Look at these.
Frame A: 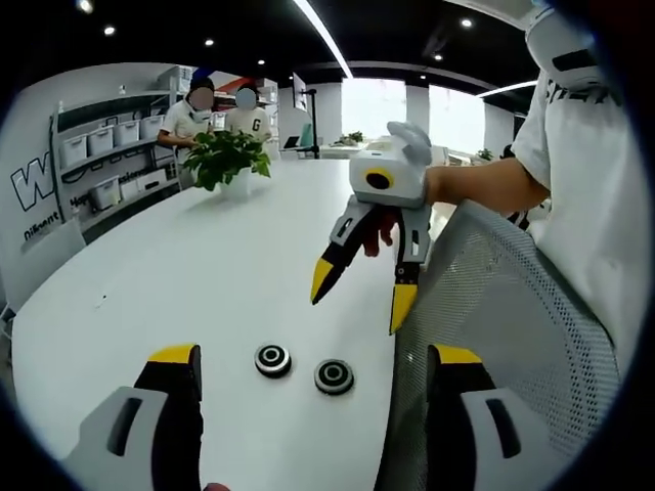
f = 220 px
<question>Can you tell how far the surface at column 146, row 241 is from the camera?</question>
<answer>Around 54.3 cm.</answer>
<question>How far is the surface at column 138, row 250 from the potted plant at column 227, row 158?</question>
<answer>Around 46.2 cm.</answer>
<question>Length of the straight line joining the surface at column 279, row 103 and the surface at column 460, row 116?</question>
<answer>Around 490.4 cm.</answer>
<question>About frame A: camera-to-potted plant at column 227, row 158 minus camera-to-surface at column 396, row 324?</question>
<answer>Around 52.9 cm.</answer>
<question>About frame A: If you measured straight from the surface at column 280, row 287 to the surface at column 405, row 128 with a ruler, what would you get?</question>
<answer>Around 30.3 cm.</answer>
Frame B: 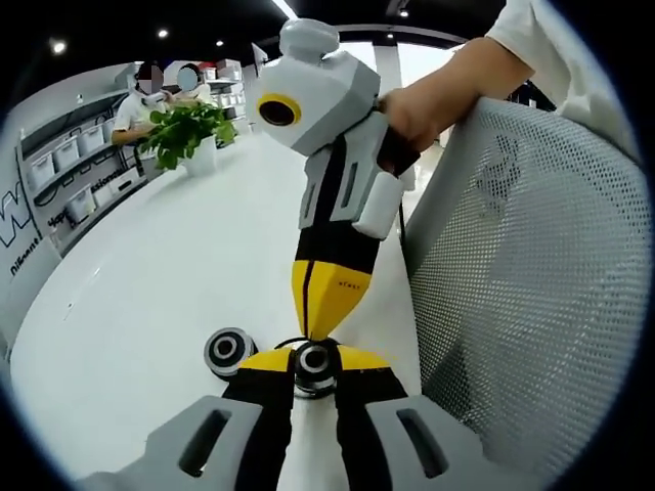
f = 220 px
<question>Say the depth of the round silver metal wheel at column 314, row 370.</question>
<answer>Around 12.3 cm.</answer>
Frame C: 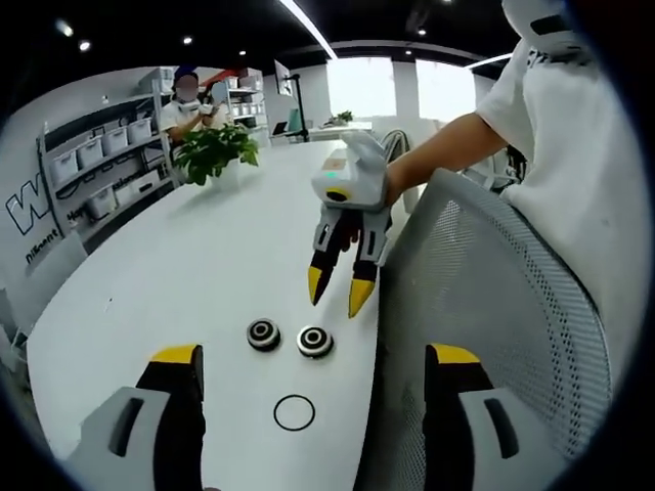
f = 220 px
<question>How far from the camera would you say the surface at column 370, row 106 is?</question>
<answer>Around 459.7 cm.</answer>
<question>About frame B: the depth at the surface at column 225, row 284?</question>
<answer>Around 22.1 cm.</answer>
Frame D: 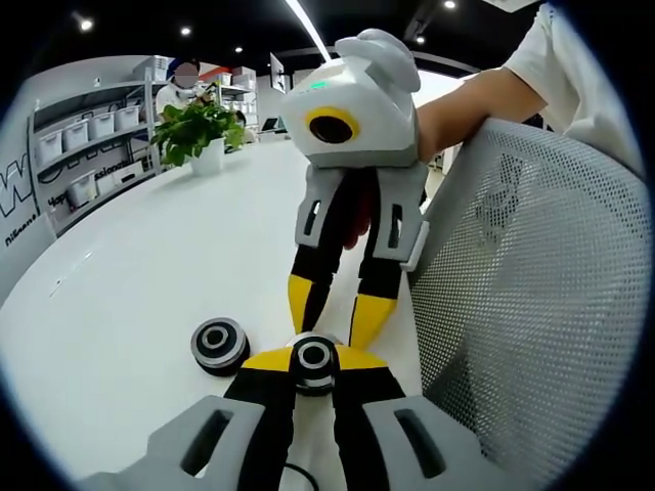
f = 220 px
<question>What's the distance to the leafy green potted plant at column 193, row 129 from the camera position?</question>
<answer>Around 56.3 cm.</answer>
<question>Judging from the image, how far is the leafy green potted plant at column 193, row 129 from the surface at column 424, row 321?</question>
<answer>Around 81.3 cm.</answer>
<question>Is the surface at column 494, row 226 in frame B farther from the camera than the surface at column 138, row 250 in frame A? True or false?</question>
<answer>False.</answer>
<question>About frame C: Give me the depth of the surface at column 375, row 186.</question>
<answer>Around 20.8 cm.</answer>
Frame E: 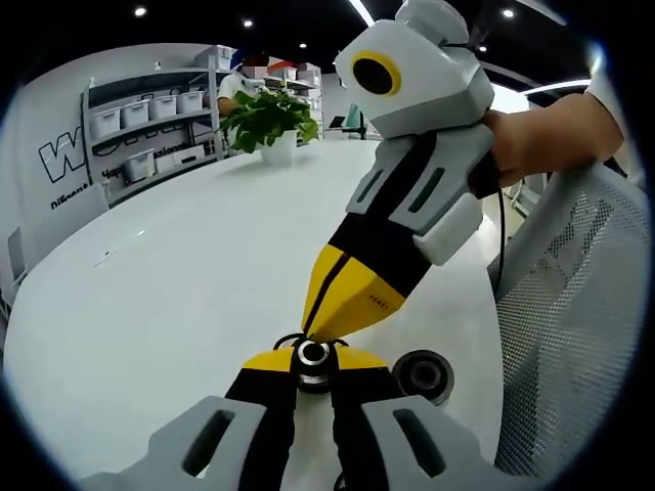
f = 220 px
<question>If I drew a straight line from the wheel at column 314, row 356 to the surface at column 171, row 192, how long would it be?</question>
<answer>Around 76.5 cm.</answer>
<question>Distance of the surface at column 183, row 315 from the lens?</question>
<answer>Around 17.1 cm.</answer>
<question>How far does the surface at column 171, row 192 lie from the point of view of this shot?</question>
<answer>Around 61.1 cm.</answer>
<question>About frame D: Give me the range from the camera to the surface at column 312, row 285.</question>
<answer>Around 14.4 cm.</answer>
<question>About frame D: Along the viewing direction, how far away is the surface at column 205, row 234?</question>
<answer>Around 29.6 cm.</answer>
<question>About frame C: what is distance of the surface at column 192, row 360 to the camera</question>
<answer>Around 7.8 cm.</answer>
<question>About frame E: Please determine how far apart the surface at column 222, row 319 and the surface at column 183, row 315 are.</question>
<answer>Around 4.6 cm.</answer>
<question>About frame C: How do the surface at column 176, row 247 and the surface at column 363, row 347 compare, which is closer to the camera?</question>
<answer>The surface at column 363, row 347.</answer>
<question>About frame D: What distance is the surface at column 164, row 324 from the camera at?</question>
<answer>Around 15.4 cm.</answer>
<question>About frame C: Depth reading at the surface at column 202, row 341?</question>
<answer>Around 26.2 cm.</answer>
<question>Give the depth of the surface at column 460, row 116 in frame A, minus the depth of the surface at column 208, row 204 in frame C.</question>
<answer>331.6 cm.</answer>
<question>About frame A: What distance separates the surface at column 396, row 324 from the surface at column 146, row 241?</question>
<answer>Around 74.8 cm.</answer>
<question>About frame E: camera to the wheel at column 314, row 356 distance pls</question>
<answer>Around 12.6 cm.</answer>
